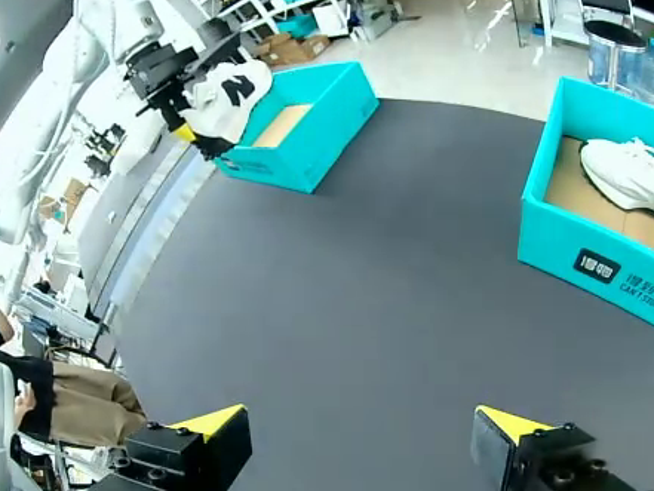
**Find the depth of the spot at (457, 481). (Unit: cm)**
27.8

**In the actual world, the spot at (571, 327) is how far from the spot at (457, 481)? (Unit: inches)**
9.9

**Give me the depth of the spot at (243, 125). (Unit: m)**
0.528

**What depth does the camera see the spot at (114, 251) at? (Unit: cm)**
120.7

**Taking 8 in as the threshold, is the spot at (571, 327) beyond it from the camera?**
yep

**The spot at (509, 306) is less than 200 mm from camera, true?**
nope

